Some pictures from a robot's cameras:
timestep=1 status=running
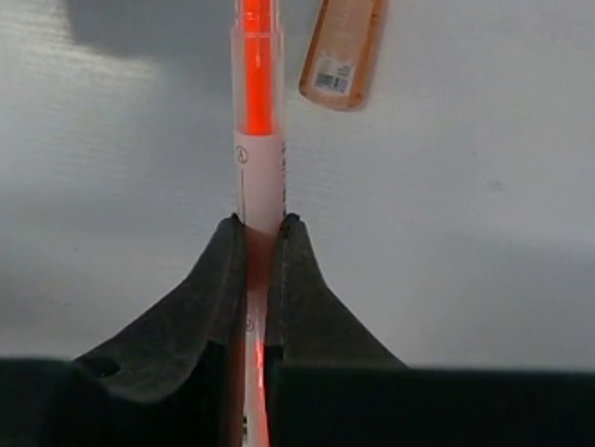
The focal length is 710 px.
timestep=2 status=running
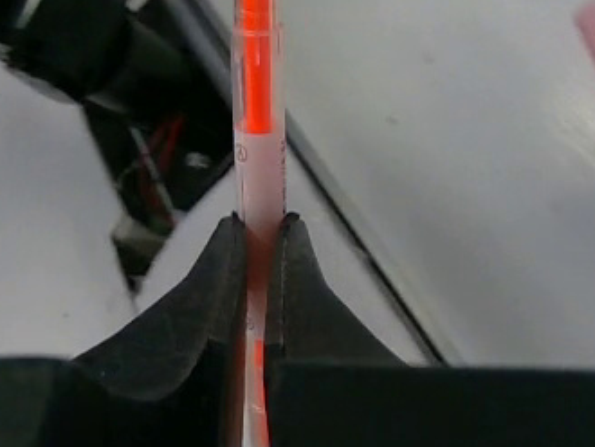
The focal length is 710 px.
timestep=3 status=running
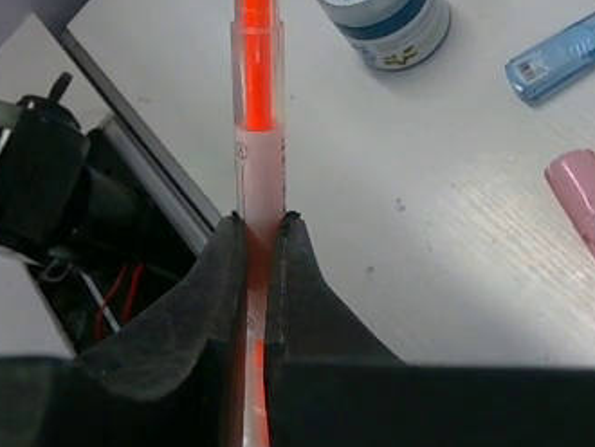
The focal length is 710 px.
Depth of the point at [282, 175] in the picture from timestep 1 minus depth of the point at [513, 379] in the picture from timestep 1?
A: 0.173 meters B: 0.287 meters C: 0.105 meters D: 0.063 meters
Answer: C
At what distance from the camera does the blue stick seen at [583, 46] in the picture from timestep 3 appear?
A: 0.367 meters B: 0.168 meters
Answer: A
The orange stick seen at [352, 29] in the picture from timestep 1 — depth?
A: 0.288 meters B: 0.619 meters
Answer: A
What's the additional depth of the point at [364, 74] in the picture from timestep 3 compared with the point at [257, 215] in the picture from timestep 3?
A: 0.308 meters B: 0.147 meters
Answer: A
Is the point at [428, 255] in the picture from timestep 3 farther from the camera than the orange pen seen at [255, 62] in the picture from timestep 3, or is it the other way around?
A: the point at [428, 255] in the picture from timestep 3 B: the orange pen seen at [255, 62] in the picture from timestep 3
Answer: A
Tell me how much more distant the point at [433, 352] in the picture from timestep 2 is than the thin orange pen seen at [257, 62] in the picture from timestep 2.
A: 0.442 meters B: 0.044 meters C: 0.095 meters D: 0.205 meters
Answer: D
